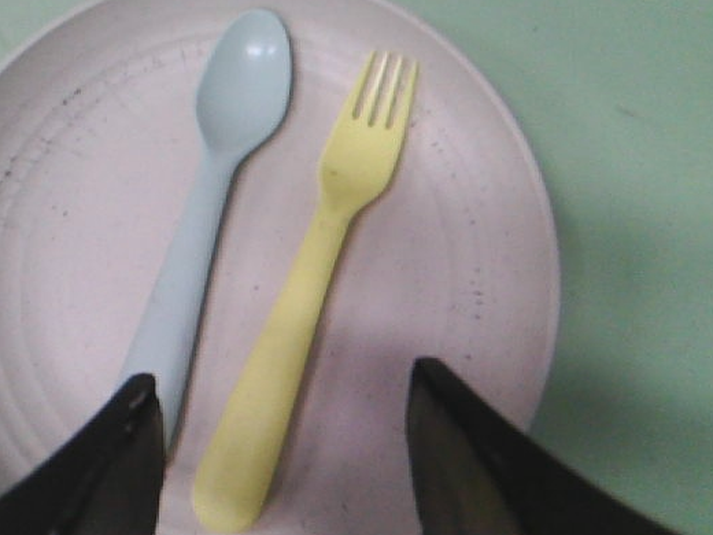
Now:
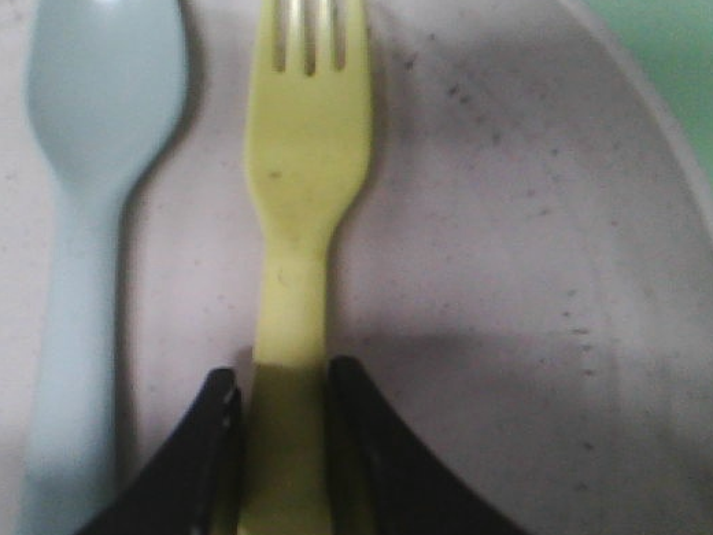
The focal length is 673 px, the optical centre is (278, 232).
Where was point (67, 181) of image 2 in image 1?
[207, 148]
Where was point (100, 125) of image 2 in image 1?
[232, 122]
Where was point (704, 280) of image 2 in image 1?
[542, 267]
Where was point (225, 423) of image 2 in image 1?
on the gripper
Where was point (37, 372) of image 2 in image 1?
[168, 247]
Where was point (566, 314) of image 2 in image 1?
[473, 283]
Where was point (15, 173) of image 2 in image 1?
[178, 138]
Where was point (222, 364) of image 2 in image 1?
[269, 268]
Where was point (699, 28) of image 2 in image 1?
[591, 140]
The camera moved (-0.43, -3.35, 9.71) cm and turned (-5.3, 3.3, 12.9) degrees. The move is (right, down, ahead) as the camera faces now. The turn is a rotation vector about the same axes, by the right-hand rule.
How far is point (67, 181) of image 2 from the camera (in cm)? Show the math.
Same point in image 1: (207, 148)
Lens distortion: small
With the camera's turn undone = (207, 148) rotated by (5.3, -3.3, -12.9) degrees = (142, 106)
Disparity in x = 142 - 67 = 75 px
Pixels from centre = 142 - 278 = -136 px
Depth = (focal length * move right - pixels from centre * move ahead) / disparity = (673 * (-0.43) - (-136) * 9.71) / 75 = (-289.39 - (-1320.56)) / 75 = 1031.17 / 75 = 13.7 cm
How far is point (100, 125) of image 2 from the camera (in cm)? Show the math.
Same point in image 1: (232, 122)
Lens distortion: small
With the camera's turn undone = (232, 122) rotated by (5.3, -3.3, -12.9) degrees = (161, 74)
Disparity in x = 161 - 100 = 61 px
Pixels from centre = 161 - 278 = -117 px
Depth = (focal length * move right - pixels from centre * move ahead) / disparity = (673 * (-0.43) - (-117) * 9.71) / 61 = (-289.39 - (-1136.07)) / 61 = 846.68 / 61 = 13.9 cm
